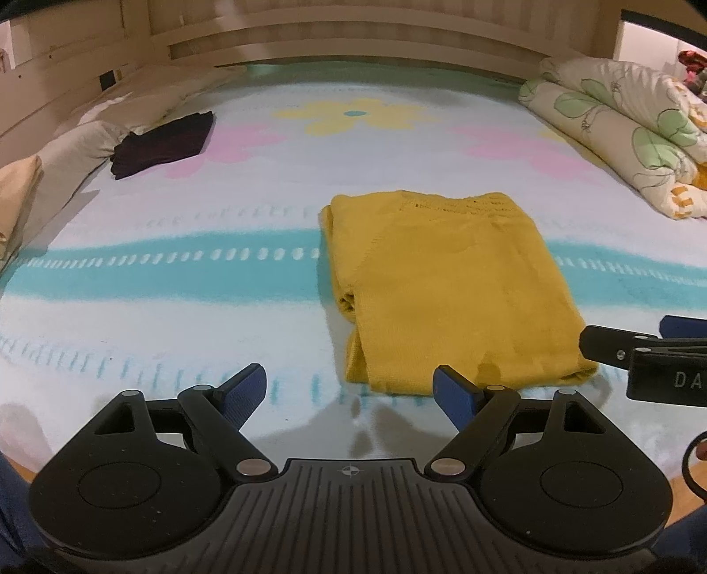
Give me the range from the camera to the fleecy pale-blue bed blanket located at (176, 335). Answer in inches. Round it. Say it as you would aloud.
Ten inches.
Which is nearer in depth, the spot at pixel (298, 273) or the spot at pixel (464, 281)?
The spot at pixel (464, 281).
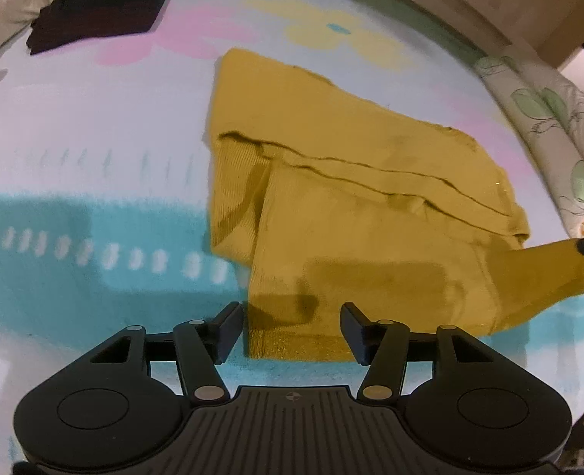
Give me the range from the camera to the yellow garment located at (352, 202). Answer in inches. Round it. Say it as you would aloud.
Eight inches.
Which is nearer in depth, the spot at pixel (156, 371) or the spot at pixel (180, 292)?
The spot at pixel (156, 371).
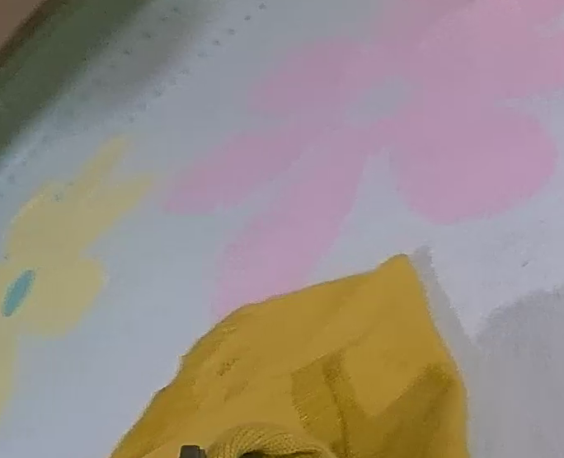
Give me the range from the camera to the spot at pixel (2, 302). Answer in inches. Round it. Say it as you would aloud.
Twenty inches.
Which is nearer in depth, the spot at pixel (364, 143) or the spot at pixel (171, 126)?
The spot at pixel (364, 143).
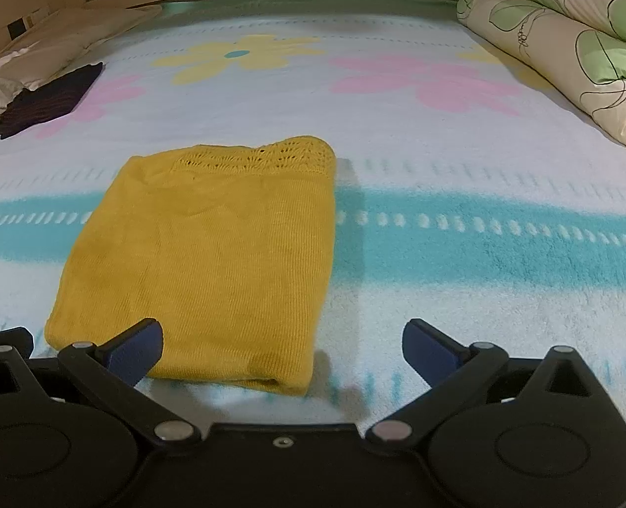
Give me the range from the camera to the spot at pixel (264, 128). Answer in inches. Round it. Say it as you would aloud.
Seventeen inches.
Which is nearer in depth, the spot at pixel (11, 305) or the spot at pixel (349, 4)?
The spot at pixel (11, 305).
